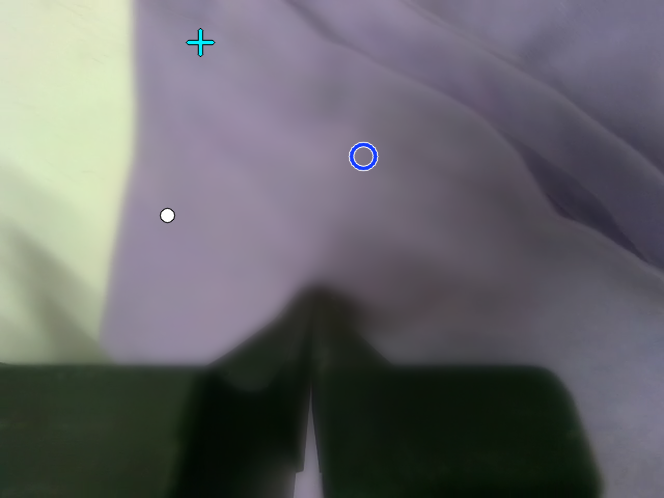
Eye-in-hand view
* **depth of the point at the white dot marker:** 18.5cm
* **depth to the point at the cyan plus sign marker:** 14.4cm
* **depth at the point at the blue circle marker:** 13.0cm
